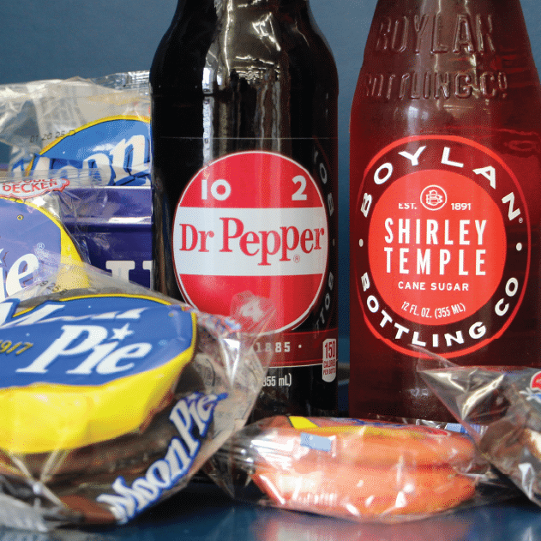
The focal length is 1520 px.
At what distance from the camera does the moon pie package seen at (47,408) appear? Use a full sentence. From the lens, the moon pie package seen at (47,408) is about 427 millimetres away.
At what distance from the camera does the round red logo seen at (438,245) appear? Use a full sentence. From the lens, the round red logo seen at (438,245) is about 495 millimetres away.
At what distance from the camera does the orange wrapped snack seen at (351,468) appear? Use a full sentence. From the lens, the orange wrapped snack seen at (351,468) is about 447 millimetres away.
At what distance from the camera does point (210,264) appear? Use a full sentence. From the lens, point (210,264) is about 497 millimetres away.
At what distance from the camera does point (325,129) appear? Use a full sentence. From the lens, point (325,129) is about 510 millimetres away.
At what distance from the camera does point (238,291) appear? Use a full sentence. From the lens, point (238,291) is about 495 millimetres away.
